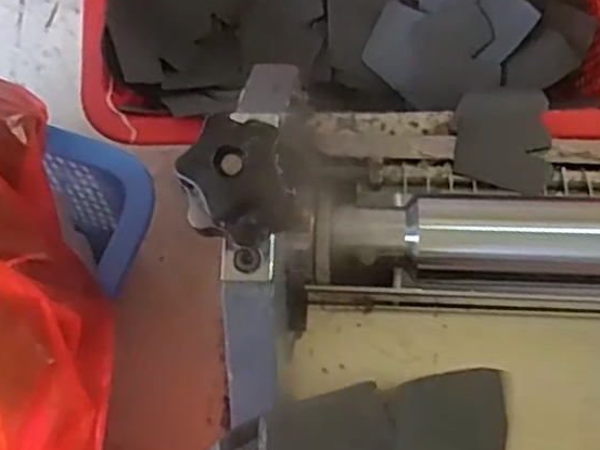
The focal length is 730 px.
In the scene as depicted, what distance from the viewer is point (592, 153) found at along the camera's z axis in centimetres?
43.1

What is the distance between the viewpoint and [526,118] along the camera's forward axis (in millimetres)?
455

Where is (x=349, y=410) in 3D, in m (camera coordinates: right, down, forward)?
(0.021, 0.074, 0.295)

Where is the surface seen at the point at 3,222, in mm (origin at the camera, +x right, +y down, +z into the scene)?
(-161, -2, 408)

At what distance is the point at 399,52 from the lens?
1.741 ft

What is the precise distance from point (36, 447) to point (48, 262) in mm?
109

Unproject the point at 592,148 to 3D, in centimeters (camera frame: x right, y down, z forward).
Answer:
(17.8, -4.7, 43.5)

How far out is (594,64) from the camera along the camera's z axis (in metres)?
0.546

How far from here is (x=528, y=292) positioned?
358 mm

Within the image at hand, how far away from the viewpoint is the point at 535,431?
0.347m

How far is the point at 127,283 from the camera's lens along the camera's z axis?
0.556 m

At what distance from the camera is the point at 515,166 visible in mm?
419

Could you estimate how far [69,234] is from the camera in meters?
0.587
